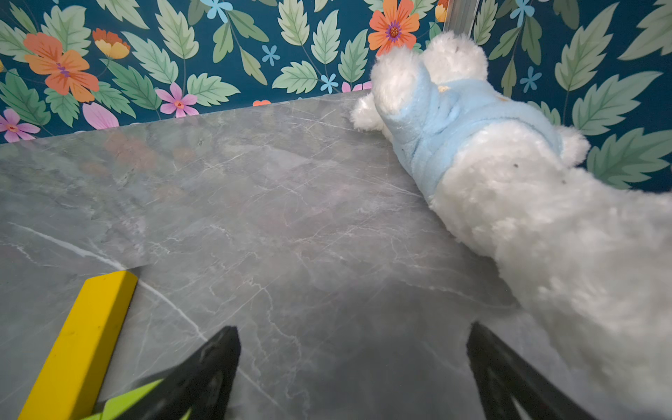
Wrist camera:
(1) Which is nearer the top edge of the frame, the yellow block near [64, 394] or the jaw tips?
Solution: the jaw tips
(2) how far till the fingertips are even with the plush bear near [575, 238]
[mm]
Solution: 22 mm
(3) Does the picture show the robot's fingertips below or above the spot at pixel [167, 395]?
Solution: above
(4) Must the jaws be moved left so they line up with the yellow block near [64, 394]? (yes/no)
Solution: yes
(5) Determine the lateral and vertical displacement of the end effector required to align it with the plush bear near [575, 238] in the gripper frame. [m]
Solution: right by 0.098 m, then up by 0.031 m
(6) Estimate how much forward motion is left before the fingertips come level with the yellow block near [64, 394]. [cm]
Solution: 1.4 cm
